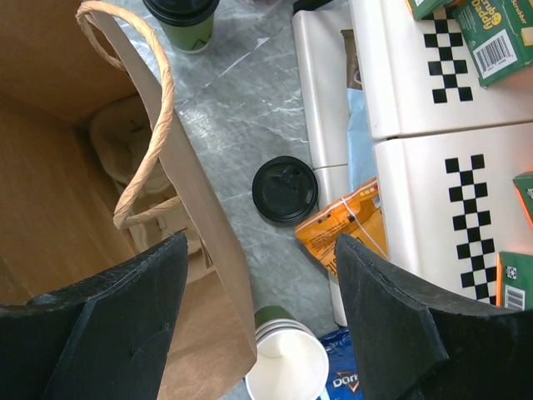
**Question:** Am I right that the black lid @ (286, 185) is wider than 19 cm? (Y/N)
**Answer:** N

